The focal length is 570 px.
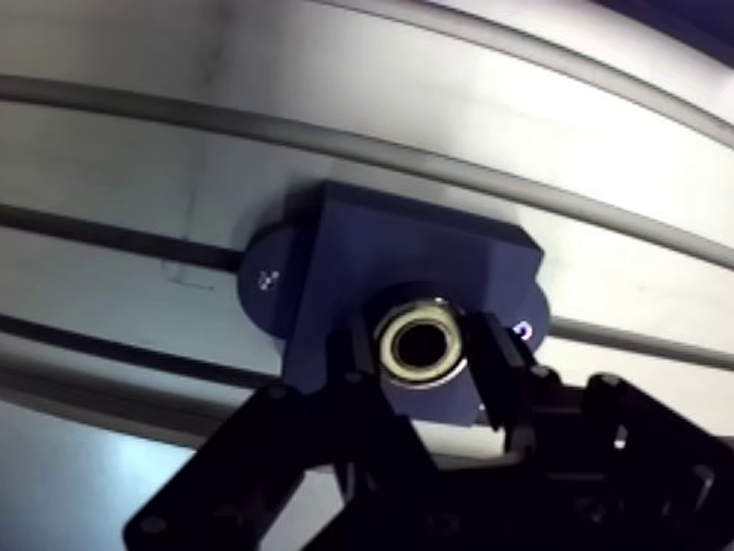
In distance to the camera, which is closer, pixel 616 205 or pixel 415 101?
pixel 415 101

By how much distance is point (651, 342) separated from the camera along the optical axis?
240mm

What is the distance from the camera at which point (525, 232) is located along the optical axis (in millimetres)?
196

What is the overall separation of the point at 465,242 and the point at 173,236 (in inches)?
4.00

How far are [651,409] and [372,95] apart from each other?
0.13 metres

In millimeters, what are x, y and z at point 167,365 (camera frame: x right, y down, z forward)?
(-82, 37, 220)

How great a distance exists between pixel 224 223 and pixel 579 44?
0.14 meters

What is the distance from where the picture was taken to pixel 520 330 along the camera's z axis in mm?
212

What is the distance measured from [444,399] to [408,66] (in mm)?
118

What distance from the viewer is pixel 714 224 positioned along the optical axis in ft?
0.68

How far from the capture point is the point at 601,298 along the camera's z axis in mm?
218

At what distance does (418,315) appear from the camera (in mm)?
176

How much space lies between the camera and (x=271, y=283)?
0.636ft

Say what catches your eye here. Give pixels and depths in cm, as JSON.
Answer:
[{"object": "housing", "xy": [416, 252], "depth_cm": 17.8}, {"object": "dark block", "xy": [731, 28], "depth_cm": 16.8}, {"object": "slotted aluminium bench", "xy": [72, 160], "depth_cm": 17.7}, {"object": "bearing", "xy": [421, 343], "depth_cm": 18.2}]

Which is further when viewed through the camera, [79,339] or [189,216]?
[79,339]

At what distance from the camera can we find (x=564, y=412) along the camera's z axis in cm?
11.5

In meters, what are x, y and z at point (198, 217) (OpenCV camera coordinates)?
(-0.059, -0.020, 0.191)

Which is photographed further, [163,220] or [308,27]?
[163,220]
